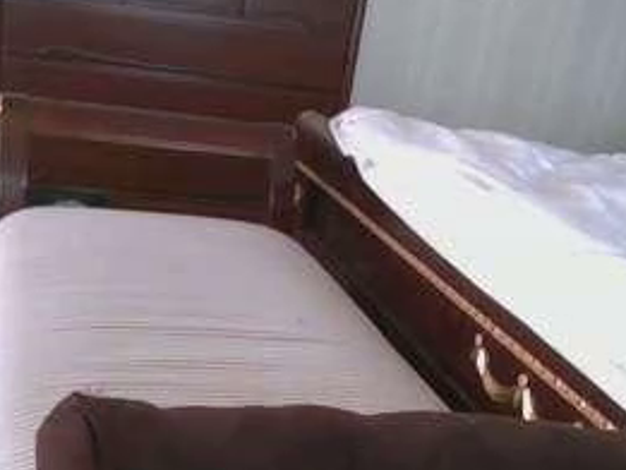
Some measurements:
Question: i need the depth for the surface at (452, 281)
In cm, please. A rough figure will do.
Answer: Roughly 115 cm from the viewpoint.

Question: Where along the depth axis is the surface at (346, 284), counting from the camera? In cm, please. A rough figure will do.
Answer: 156 cm, roughly.

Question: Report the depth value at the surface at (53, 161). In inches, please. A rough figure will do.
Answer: About 114 in.

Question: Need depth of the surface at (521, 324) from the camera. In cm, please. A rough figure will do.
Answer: The camera is 97 cm from the surface at (521, 324).

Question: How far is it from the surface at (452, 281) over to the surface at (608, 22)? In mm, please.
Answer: It's about 3073 mm.

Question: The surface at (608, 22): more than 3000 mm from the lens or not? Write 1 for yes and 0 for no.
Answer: 1

